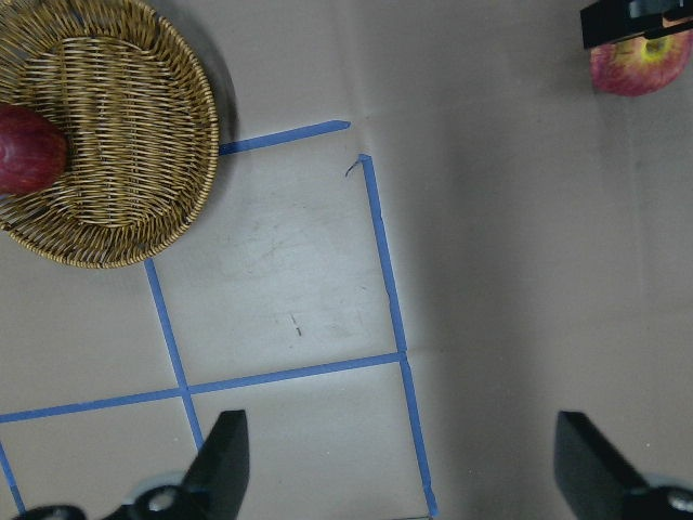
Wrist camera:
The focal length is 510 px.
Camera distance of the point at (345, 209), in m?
0.486 m from the camera.
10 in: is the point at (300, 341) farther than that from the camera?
Yes
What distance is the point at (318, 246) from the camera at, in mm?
Its depth is about 497 mm.
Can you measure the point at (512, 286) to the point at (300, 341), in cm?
Just about 21.9 cm.
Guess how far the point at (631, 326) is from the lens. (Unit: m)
0.493 m, roughly.
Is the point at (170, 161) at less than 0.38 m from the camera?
No
